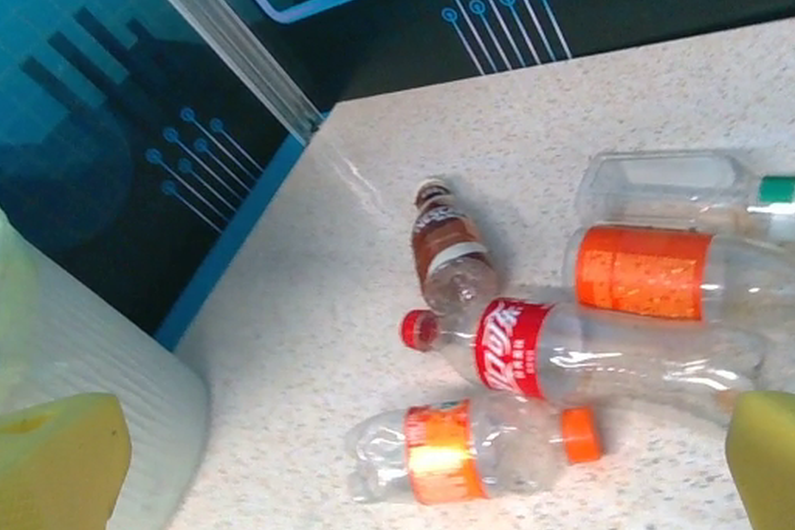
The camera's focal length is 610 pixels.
On the screen, which way vertically is the orange cap at <581, 436> from the red-labelled bottle at <585, 351>? Up or down?
Answer: down
What direction should the gripper shift laterally to get closer to the red-labelled bottle at <585, 351>?
Answer: right
Sideways direction to move the gripper away from the orange cap at <581, 436>?
Answer: left
Is 400 mm of forward travel enough to carry the fingertips beyond the point where they line up with the orange cap at <581, 436>?
Answer: Yes
